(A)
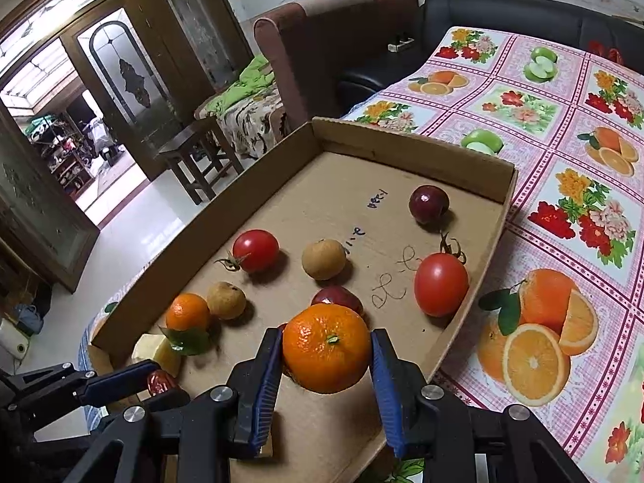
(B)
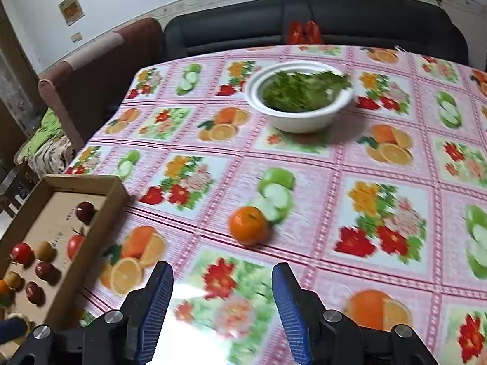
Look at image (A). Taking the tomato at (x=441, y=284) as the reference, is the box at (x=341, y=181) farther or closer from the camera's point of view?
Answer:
farther
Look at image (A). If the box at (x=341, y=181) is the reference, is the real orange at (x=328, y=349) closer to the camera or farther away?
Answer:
closer
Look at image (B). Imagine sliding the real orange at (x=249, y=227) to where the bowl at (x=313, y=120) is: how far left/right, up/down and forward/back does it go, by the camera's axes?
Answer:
right: 3.4 inches, up: 4.7 inches, forward: 2.1 inches
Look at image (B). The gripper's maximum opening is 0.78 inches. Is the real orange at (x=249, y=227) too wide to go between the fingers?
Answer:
yes
